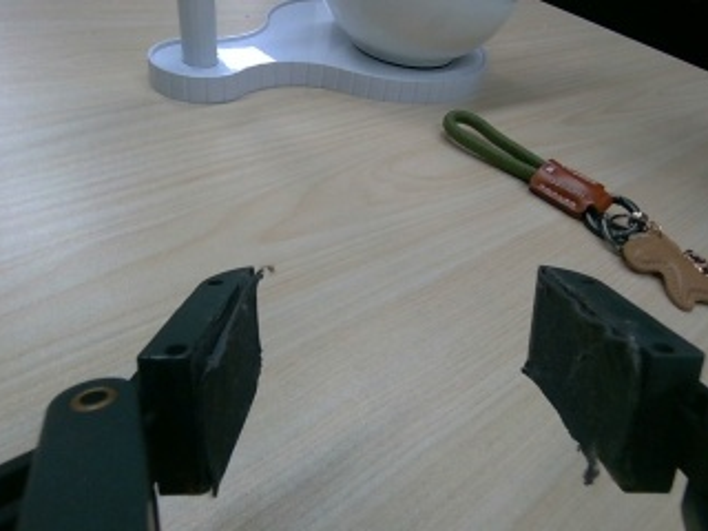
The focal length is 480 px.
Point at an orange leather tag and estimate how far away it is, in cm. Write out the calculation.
Location: (558, 182)
Opposite edges: (538, 171), (605, 211)
Span in the image = √((605 − 538)² + (211 − 171)²) = 78 px
Real span ≈ 3.9 cm
Depth = focal length × real span ÷ span in the image = 480 × 3.9 ÷ 78 = 24.0 cm
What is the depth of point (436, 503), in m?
0.13
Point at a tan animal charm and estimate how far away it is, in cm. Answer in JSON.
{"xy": [695, 282], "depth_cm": 21.6}
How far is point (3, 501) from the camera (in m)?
0.06
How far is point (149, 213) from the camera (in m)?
0.20
